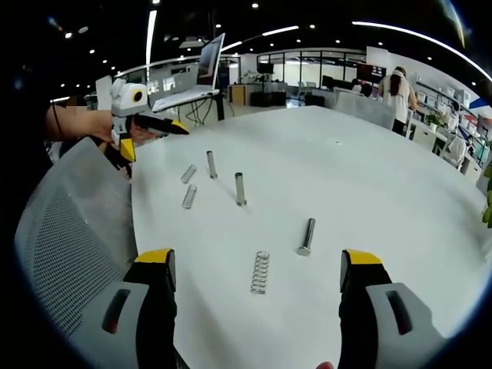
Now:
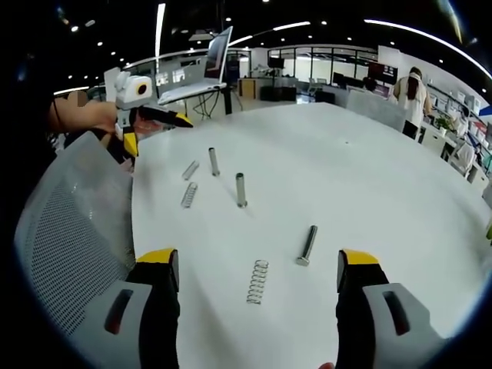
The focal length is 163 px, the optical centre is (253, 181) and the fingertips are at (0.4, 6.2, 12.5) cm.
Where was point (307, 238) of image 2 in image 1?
[306, 230]
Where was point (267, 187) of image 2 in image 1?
[263, 186]
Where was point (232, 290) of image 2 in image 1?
[232, 287]
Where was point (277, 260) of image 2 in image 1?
[278, 251]
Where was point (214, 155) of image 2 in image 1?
[211, 158]
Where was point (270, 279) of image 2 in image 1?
[271, 269]
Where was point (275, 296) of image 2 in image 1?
[278, 286]
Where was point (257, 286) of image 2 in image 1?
[259, 276]
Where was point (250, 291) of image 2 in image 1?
[254, 281]
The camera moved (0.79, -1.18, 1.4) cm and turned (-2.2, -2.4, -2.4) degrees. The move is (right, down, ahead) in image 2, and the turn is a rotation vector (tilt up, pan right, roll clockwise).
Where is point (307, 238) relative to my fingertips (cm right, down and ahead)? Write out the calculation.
Match in image 1: (306, 230)
Lens distortion: small
Without the rotation = (306, 230) rotated by (2.2, 2.4, 2.4) degrees = (311, 226)
Parallax in y = 226 - 238 = -12 px
Pixels from centre = 226 - 181 = 45 px
Depth = (focal length * move down - pixels from centre * move ahead) / parallax = (163 * (-1.18) - 45 * 1.4) / (-12) = (-192.34 - 63) / (-12) = -255.34 / (-12) = 21.3 cm
Right of the camera ~ 7.7 cm
Down from the camera ~ 8.1 cm
Offset = (right, down, depth) - fingertips = (7.7, 8.1, 21.3) - (0.4, 6.2, 12.5) = (7.3, 1.9, 8.8) cm
Would closing now pinch that exact spot? no
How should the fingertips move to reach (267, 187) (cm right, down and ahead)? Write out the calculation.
Match in image 1: (263, 186)
Lens distortion: small
Without the rotation = (263, 186) rotated by (2.2, 2.4, 2.4) degrees = (270, 180)
Parallax in y = 180 - 187 = -7 px, too small to triangulate
Estimated depth ~ 29.1 cm
Right of the camera = (x - centre x) * depth / focal length = (267 - 253) * 29.1 / 163 = 2.5 cm
Down from the camera = (y - centre y) * depth / focal length = (187 - 181) * 29.1 / 163 = 1.1 cm
Offset = (right, down, depth) - fingertips = (2.5, 1.1, 29.1) - (0.4, 6.2, 12.5) = (2.1, -5.1, 16.6) cm
Would closing now pinch that exact spot? no
